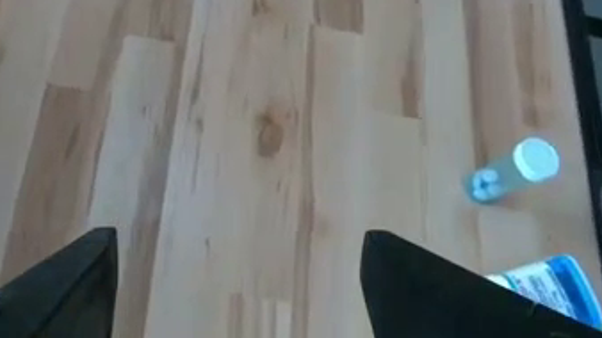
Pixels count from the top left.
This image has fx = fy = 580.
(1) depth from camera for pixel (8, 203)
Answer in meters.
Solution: 0.322 m
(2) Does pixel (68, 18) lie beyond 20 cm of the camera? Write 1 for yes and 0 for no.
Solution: 1
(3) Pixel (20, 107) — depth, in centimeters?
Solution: 34.4 cm
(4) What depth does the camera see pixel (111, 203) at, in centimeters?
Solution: 34.5 cm
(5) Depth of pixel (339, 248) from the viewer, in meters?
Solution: 0.388 m
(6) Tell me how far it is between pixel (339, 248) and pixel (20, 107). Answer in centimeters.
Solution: 22.6 cm
